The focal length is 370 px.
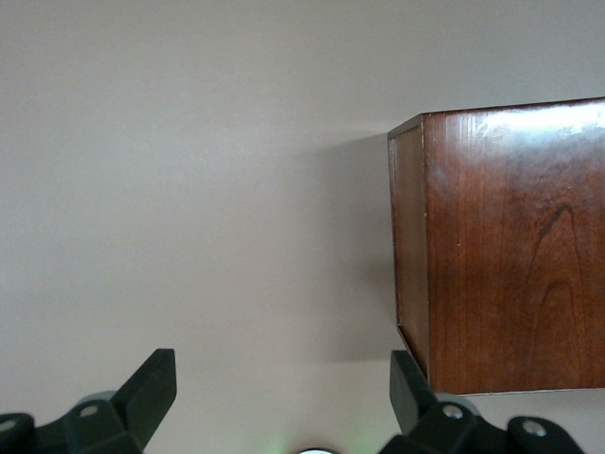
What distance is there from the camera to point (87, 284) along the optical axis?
0.668 metres

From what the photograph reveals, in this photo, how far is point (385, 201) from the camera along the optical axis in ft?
2.044

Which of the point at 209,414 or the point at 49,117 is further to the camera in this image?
the point at 209,414

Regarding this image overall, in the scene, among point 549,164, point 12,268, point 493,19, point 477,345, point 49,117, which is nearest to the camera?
point 549,164

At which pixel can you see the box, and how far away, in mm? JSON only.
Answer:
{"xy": [510, 246], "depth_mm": 418}

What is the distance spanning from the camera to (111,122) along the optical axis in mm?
622

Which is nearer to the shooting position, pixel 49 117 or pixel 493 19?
pixel 493 19

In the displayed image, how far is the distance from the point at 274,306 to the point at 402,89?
0.430 metres

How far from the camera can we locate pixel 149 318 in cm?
67.3

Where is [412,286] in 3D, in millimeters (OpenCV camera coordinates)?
(149, 77, 509)

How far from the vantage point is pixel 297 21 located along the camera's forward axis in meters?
0.585

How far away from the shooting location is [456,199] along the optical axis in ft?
1.354

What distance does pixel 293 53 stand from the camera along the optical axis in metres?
0.593

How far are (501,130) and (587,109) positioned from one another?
92mm

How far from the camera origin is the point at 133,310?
0.672 metres

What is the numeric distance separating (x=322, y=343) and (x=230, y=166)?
1.166 feet

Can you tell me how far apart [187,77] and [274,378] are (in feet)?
1.817

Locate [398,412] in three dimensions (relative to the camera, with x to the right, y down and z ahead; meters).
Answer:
(0.035, 0.069, 0.138)
